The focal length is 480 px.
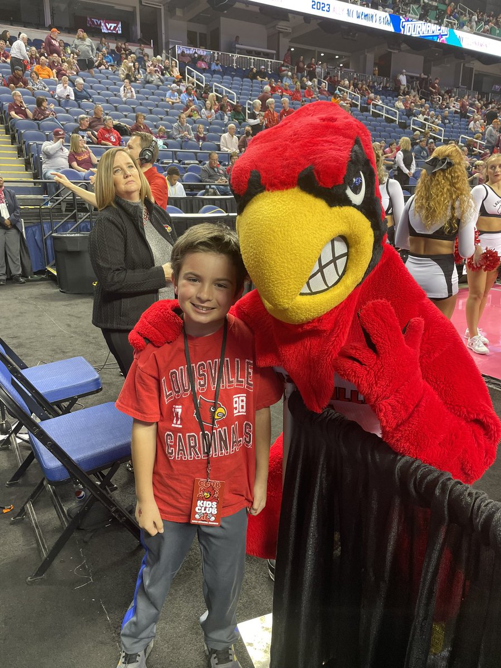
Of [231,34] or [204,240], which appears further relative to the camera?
[231,34]

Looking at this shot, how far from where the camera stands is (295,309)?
0.69 metres

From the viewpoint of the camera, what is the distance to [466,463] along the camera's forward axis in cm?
83

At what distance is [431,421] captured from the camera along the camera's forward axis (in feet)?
2.54

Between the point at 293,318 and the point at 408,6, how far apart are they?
2684 cm

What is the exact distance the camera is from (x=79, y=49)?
13.2 metres

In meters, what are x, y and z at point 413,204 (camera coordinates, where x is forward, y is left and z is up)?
(2.99, -1.03, 0.81)

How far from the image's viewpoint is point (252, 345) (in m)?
1.15

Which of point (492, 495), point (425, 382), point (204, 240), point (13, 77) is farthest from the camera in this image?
point (13, 77)

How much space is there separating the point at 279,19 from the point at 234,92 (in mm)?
8344

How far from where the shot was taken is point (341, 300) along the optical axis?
713mm

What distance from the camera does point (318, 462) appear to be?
0.83 metres

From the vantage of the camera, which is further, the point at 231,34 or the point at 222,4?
the point at 231,34

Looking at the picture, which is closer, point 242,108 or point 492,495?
point 492,495

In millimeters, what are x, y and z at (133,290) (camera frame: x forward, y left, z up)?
(2062, 507, 189)

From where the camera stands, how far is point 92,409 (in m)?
2.10

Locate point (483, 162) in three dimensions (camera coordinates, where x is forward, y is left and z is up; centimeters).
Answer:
(702, -343, 253)

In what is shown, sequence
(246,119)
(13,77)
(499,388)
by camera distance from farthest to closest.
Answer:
(246,119)
(13,77)
(499,388)

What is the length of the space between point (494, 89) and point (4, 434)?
1331 inches

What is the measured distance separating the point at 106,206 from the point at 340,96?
18.4 meters

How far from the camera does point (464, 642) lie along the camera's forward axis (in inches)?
25.2

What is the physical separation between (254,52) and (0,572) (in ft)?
80.9

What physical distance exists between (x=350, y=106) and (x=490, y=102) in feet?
38.9
